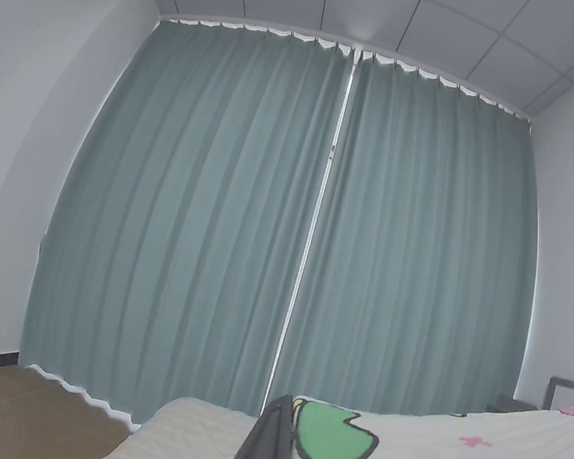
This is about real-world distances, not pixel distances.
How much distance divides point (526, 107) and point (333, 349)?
2487 mm

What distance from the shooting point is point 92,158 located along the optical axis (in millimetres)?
1645

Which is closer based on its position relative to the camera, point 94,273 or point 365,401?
point 365,401

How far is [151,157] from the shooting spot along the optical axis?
164.0 cm

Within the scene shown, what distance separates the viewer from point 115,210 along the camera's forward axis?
5.075 ft

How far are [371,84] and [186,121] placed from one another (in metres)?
1.305

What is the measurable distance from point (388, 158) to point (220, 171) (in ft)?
3.412

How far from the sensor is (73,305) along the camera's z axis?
1.391 m

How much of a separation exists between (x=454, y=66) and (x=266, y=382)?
2539 millimetres

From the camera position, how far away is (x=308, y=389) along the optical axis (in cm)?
128.6

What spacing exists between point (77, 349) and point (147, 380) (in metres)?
0.515

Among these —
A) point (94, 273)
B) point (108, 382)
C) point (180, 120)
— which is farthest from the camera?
point (180, 120)

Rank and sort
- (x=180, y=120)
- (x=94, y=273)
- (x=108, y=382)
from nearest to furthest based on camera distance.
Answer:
(x=108, y=382) → (x=94, y=273) → (x=180, y=120)

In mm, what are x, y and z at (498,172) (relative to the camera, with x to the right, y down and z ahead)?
(1534, -454, 1687)

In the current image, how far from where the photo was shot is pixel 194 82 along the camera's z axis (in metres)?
1.806

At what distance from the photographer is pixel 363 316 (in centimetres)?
140.1

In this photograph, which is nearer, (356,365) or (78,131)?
(356,365)

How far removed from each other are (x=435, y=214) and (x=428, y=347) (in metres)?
0.802

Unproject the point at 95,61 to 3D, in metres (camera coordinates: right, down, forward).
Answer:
(-1.320, -1.202, 1.539)

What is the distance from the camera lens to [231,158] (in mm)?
1635

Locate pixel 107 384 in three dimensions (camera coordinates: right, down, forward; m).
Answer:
(-1.050, 0.871, 1.264)

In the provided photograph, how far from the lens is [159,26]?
2.004m

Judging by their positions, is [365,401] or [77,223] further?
[77,223]
